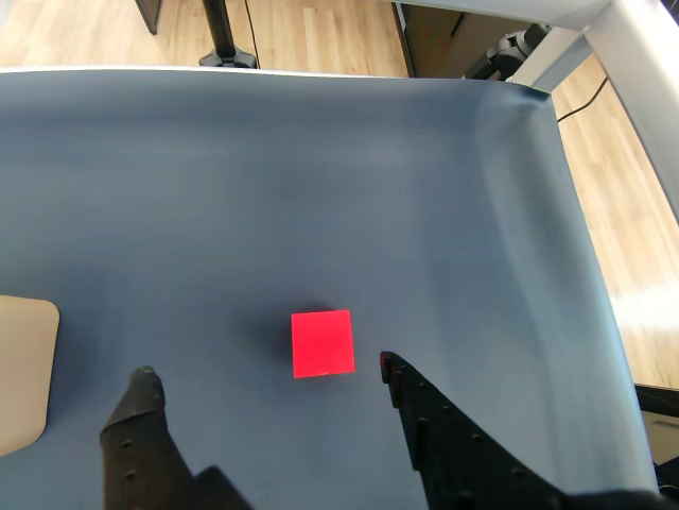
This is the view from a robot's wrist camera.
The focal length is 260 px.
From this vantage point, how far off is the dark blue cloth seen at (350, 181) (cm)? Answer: Close to 23 cm.
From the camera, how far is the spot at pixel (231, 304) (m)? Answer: The depth is 0.20 m.
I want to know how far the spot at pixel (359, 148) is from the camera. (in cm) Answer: About 23 cm from the camera.
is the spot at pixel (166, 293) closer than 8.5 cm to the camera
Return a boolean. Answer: false
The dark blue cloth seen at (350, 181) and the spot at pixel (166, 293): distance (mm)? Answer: That's roughly 171 mm.
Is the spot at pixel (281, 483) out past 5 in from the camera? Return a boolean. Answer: true
